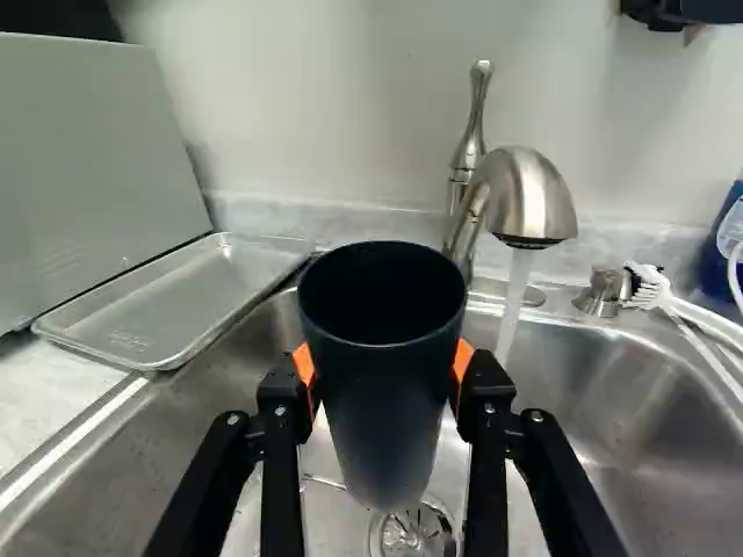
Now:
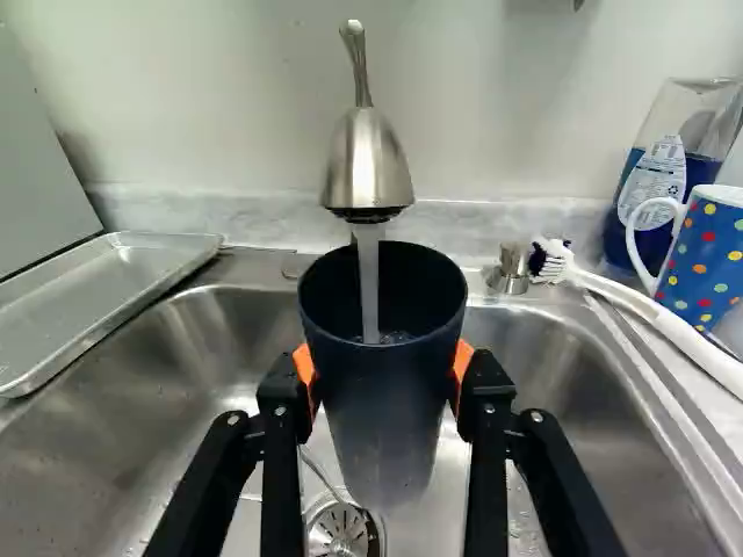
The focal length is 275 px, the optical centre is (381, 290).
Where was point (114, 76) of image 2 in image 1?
[239, 97]
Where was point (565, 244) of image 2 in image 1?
[659, 270]
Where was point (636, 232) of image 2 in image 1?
[738, 265]
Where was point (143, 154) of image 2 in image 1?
[253, 166]
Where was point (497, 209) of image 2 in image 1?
[586, 230]
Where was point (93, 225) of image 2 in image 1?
[204, 226]
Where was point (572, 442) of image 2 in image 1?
[662, 470]
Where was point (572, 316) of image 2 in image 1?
[667, 344]
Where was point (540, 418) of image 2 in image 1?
on the gripper
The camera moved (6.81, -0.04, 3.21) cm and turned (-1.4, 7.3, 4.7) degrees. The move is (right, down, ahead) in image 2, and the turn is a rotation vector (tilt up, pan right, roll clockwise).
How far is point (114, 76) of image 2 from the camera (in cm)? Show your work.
In image 1: (239, 97)
Lens distortion: too large to triangulate
Depth by eye: about 38.5 cm
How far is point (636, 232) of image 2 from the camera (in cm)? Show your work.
In image 1: (738, 265)
Lens distortion: too large to triangulate
Depth by eye: about 31.6 cm
